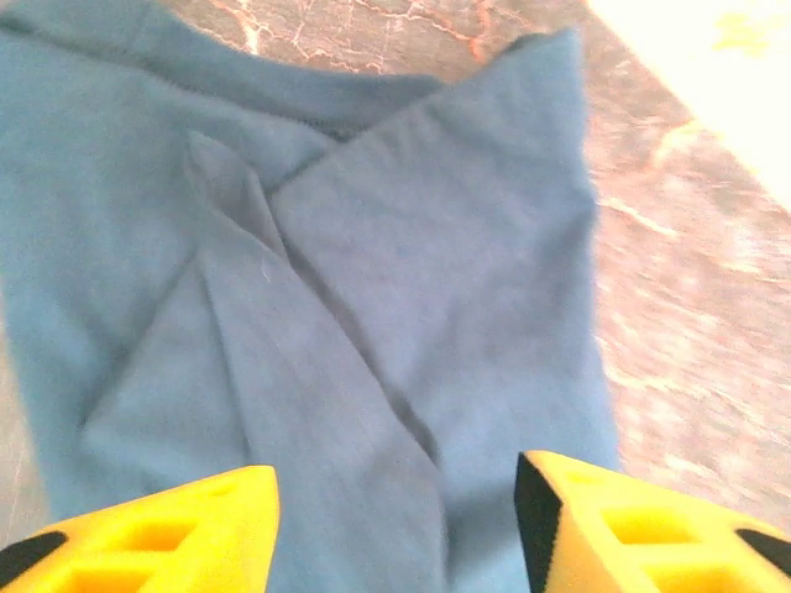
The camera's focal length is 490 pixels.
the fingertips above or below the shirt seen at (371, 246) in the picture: below
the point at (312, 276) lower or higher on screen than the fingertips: higher
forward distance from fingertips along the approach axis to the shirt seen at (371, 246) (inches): 3.7
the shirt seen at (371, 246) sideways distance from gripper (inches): left: 0.4
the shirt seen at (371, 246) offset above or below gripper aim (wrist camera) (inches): up: 0.5
